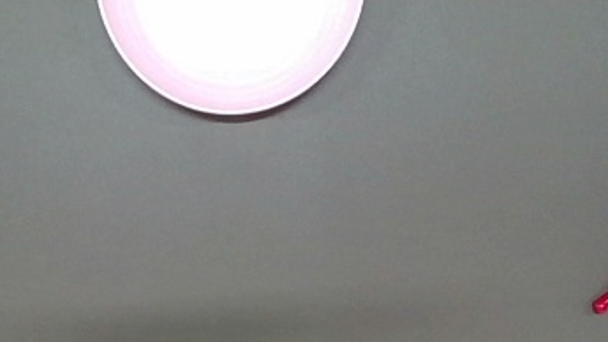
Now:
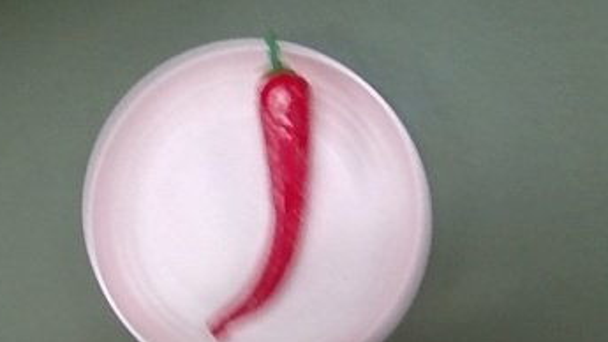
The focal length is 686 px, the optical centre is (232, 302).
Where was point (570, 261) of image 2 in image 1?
[439, 94]
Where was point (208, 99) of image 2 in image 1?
out of view
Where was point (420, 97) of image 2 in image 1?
out of view
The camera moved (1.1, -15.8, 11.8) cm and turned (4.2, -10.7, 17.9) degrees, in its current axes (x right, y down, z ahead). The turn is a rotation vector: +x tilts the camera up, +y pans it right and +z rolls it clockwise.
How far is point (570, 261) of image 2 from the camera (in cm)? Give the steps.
Same point in image 1: (439, 94)
Lens distortion: small
Corrected for the turn = (439, 94) rotated by (-4.2, 10.7, -17.9) degrees = (508, 59)
Shift in y = 59 − 261 = -202 px
Pixels from centre = 59 − 302 = -243 px
Depth = (focal length × move down − pixels from centre × move ahead) / shift = (686 × (-15.8) − (-243) × 11.8) / (-202) = (-10838.8 − (-2867.4)) / (-202) = -7971.4 / (-202) = 39.5 cm
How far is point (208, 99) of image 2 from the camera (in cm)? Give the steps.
Same point in image 1: out of view, so can't triangulate
Depth ≈ 39.2 cm
